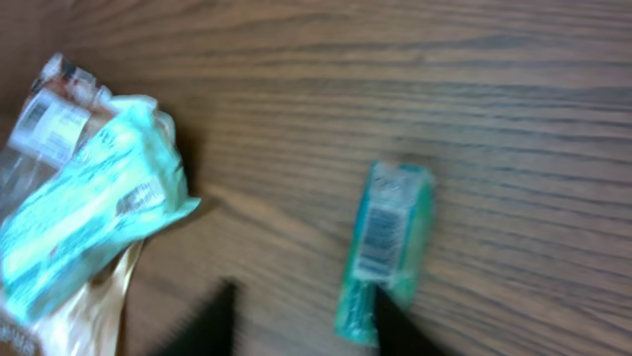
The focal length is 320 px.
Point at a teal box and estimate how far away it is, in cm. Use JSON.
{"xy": [393, 222], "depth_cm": 12.2}
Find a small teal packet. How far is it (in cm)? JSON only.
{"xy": [115, 197], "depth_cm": 18.1}
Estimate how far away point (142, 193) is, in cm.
17.8
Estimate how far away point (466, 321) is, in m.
0.161
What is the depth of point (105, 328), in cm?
21.1
